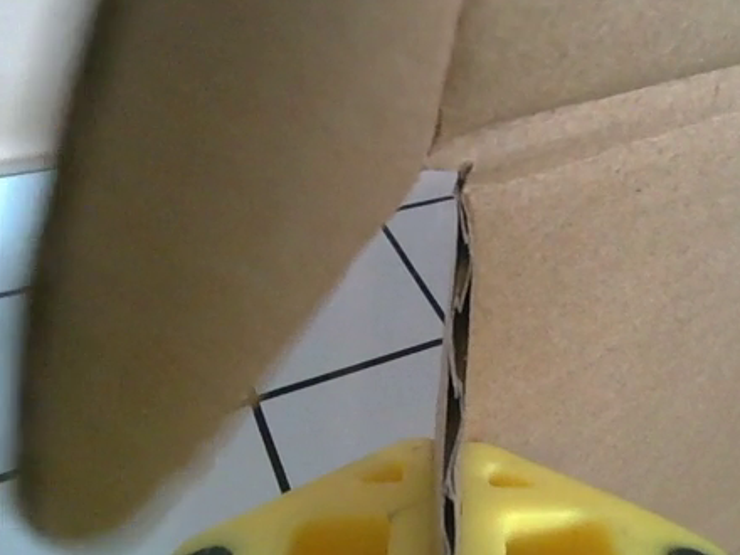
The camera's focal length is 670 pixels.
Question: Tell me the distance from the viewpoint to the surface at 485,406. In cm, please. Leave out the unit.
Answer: 9.6

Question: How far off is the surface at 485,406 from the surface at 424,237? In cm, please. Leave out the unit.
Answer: 28.4

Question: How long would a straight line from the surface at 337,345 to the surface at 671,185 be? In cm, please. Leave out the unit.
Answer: 23.6

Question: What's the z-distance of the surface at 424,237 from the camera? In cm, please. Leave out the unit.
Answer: 37.6

